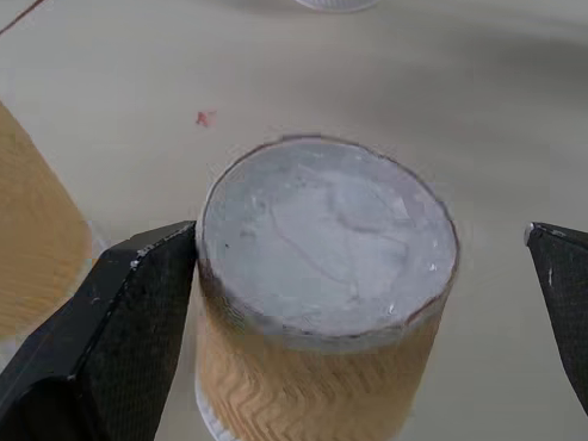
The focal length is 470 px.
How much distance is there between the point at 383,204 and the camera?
9.7 centimetres

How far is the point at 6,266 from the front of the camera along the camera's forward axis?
135mm

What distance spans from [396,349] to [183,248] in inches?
1.81

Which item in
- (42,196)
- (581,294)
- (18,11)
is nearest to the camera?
(581,294)

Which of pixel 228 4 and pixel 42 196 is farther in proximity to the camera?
pixel 228 4

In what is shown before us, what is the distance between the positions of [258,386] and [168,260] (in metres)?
0.035

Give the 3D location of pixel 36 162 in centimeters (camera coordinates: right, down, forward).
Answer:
(-7.5, -1.7, 14.0)

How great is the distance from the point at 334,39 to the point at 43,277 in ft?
0.718

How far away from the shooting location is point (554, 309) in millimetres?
89

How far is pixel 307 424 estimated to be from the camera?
10.7cm

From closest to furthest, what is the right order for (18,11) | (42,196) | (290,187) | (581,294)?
1. (581,294)
2. (290,187)
3. (42,196)
4. (18,11)

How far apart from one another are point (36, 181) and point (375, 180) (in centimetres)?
9.9

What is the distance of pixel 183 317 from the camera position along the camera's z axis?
0.306ft

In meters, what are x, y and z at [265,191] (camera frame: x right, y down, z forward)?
(-0.006, -0.006, 0.098)

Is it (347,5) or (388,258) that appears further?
(347,5)

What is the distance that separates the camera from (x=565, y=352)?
0.280 feet

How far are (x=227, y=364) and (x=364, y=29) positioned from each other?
0.851ft

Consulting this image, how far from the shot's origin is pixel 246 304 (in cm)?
8.3

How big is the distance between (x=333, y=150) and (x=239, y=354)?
0.158 feet

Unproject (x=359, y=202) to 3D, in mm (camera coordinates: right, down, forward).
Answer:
(14, -4, 97)

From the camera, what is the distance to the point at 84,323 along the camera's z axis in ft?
0.208

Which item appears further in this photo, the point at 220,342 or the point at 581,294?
the point at 220,342

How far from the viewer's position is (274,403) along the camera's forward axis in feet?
0.338
